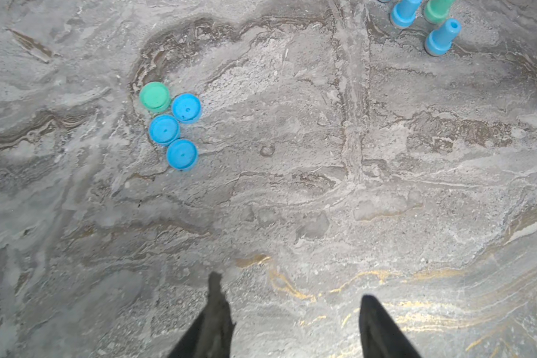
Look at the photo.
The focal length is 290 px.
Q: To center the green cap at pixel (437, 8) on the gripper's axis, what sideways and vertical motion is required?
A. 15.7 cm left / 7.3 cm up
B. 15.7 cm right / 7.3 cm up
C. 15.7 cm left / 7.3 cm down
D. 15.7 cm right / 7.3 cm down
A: B
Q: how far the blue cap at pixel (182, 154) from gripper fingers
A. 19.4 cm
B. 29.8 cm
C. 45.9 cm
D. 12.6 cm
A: A
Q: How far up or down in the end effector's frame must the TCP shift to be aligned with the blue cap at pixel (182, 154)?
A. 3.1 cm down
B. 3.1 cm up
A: A
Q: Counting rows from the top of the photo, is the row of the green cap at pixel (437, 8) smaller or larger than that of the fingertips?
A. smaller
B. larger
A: A
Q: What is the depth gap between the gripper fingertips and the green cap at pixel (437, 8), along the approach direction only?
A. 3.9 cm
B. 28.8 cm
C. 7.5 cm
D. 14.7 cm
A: B
